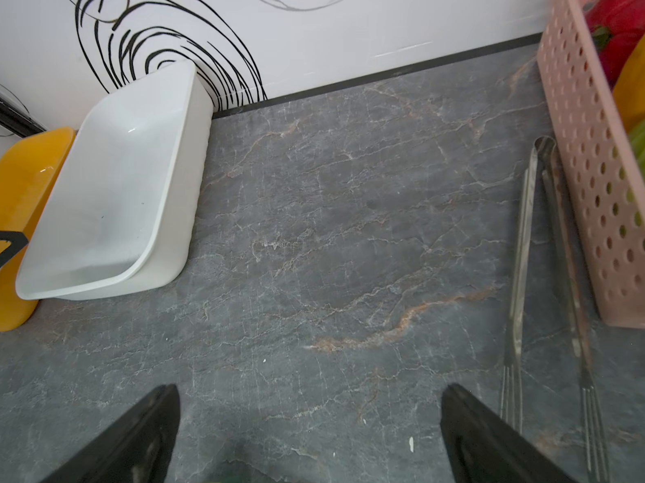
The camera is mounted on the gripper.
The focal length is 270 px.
The in-plane displacement between the gripper axis and the pink basket located at (586, 169) amounts to 0.21 meters right and 0.04 meters up.
Measured along the approach axis, the fingertips are short of the pink basket located at (586, 169) by 0.14 meters.
